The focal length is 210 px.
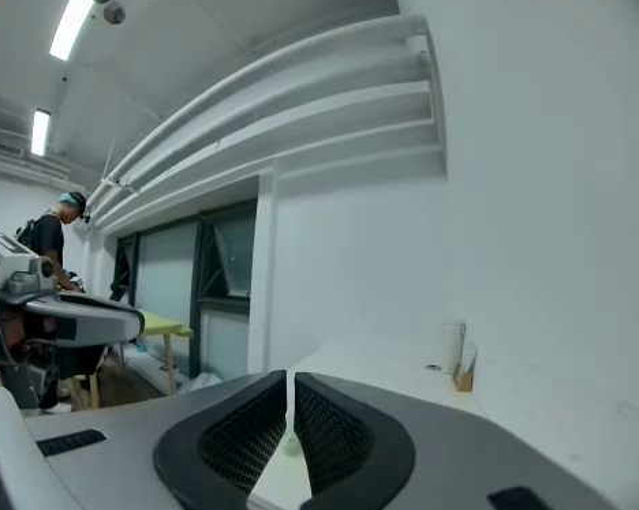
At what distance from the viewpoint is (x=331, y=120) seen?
1.088 metres

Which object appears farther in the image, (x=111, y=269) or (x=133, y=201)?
(x=111, y=269)

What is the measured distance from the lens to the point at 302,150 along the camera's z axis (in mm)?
1207

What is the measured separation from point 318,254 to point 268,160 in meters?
0.707

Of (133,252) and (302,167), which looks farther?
(133,252)

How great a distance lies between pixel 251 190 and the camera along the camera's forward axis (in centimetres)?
145.5

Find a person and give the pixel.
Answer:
(58, 235)

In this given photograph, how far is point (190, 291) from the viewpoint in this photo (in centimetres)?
180.4

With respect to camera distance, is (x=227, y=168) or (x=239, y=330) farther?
(x=239, y=330)

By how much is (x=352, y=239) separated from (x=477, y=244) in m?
0.548

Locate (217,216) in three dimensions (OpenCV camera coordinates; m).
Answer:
(-0.921, -0.369, 1.737)

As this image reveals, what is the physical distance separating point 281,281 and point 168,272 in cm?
175.2

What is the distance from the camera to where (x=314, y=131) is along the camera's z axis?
1.169 m

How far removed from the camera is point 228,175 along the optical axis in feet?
4.483

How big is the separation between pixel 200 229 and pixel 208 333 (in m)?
1.010

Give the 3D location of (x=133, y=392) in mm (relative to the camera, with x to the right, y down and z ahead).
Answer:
(-1643, 1230, 1173)

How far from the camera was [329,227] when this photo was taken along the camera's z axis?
1.065 m

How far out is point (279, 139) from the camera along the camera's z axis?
4.027ft
